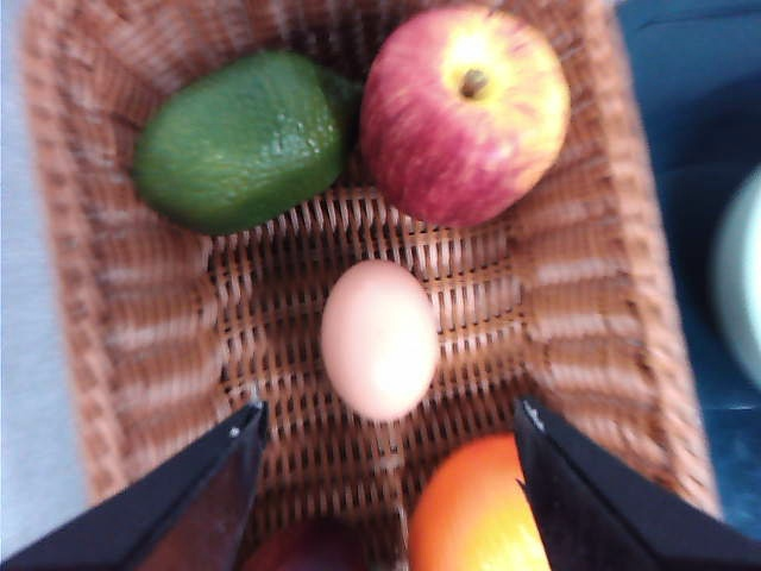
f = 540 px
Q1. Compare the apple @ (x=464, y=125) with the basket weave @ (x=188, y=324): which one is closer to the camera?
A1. apple

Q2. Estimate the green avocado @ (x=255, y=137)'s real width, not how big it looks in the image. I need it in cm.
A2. 5.1

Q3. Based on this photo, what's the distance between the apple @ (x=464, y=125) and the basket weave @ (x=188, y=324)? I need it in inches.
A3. 5.0

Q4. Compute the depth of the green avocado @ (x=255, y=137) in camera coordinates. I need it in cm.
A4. 17.5

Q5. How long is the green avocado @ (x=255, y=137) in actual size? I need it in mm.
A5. 87

